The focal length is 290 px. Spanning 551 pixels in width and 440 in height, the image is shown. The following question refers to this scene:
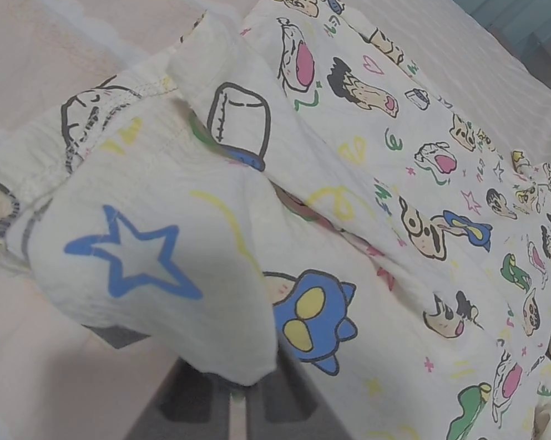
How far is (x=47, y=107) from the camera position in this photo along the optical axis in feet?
0.30

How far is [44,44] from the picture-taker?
3.67 inches

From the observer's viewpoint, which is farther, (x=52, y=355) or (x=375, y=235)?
(x=375, y=235)

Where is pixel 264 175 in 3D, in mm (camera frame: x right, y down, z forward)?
(-4, -17, 110)

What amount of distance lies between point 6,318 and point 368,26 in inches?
12.44

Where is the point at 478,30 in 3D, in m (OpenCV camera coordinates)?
(0.725, -0.597, 0.743)

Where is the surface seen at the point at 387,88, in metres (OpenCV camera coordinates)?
(0.094, -0.104, 0.214)

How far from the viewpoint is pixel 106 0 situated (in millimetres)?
116

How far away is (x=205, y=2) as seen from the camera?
0.15 m

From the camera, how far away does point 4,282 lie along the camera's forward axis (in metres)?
0.07

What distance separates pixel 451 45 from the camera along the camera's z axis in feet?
1.40

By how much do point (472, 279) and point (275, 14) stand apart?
21.6 centimetres

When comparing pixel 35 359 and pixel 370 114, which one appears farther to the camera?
pixel 370 114

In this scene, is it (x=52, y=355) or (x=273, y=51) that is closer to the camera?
(x=52, y=355)

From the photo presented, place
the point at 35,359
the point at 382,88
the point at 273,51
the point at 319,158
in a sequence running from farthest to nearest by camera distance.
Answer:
the point at 382,88 > the point at 273,51 > the point at 319,158 > the point at 35,359

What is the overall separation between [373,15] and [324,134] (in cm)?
24.8

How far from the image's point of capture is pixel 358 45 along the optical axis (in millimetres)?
218

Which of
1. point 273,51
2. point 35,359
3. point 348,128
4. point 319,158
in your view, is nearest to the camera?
point 35,359

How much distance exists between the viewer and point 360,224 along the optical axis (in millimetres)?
120

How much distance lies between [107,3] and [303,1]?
6.37 inches

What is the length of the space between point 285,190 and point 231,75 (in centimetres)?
4.9

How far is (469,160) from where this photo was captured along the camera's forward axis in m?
0.25

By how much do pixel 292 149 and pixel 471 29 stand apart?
100.7cm
